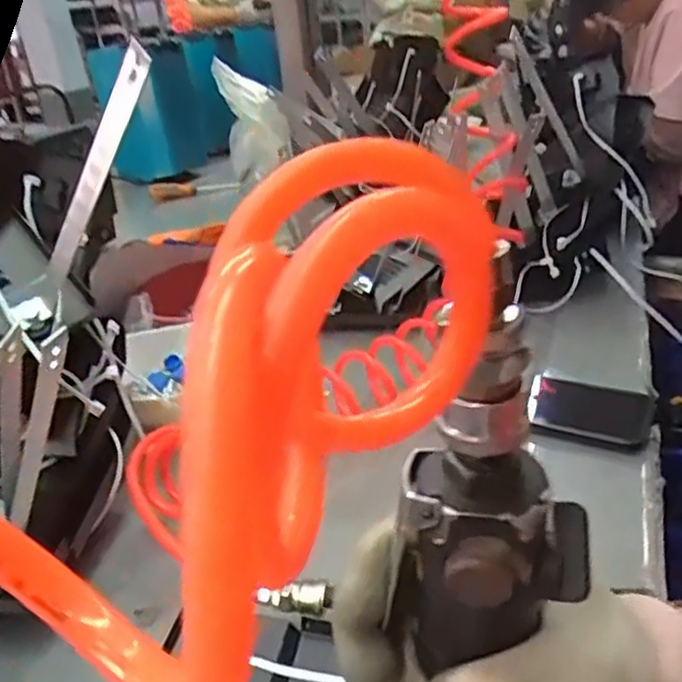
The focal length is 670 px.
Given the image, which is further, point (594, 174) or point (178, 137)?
point (178, 137)

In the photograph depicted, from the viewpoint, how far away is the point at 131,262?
0.92m

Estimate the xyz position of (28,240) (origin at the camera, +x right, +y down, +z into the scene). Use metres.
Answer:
(-0.247, -0.079, 0.529)

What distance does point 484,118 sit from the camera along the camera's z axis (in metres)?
0.74

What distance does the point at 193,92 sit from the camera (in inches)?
74.83

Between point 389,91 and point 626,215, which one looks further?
point 389,91

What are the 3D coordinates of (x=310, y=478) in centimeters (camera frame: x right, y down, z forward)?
(-0.6, 2.8, 13.7)

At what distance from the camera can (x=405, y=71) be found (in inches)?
46.35

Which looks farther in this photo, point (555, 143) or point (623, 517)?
point (555, 143)

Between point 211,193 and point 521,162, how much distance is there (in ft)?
3.11

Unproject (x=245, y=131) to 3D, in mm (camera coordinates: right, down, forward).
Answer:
(-220, -481, 1537)

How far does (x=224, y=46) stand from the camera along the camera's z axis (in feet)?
6.56

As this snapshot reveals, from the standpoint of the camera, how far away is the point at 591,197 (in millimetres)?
795

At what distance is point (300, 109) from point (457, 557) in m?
1.08

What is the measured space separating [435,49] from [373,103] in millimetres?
203

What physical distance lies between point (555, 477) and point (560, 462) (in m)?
0.02

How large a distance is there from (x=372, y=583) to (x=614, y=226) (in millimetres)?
733

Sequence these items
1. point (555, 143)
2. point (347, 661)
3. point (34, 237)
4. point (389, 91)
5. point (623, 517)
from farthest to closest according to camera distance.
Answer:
point (389, 91)
point (555, 143)
point (623, 517)
point (34, 237)
point (347, 661)

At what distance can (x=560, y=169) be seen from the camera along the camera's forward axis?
812mm

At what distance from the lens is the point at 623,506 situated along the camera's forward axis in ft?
1.90

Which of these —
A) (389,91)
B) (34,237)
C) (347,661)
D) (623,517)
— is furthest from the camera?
(389,91)

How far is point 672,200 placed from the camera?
148.3cm

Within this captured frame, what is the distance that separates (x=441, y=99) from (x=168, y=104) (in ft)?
3.46
